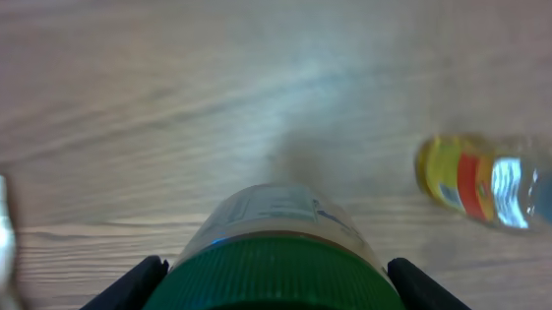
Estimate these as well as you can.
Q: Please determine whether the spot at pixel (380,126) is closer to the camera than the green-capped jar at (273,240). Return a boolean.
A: false
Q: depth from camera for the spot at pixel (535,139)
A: approx. 11 inches
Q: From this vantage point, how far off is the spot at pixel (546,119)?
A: approx. 11 inches
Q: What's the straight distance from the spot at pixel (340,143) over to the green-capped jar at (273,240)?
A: approx. 9 inches
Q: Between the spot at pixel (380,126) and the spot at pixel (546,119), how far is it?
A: approx. 6 inches
